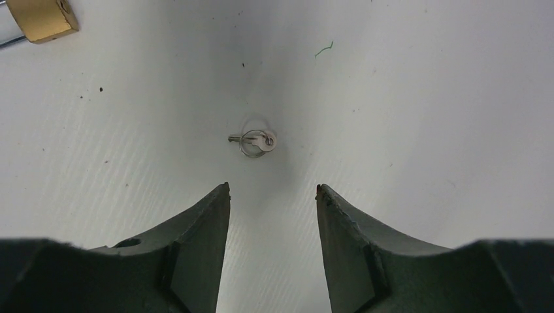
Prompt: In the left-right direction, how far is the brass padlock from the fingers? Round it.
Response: 13 centimetres left

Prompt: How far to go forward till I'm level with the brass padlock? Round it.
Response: around 8 centimetres

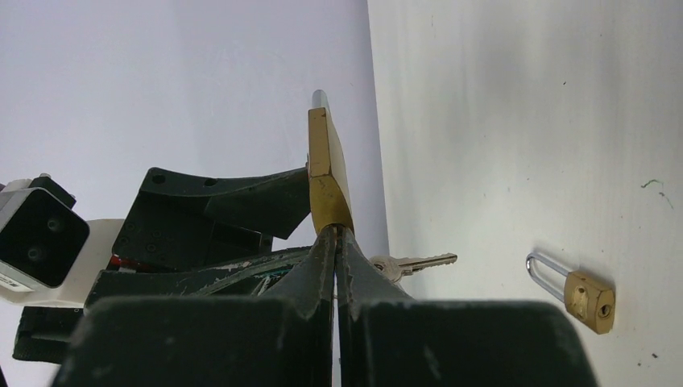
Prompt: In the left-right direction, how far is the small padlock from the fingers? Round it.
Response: 15 centimetres right

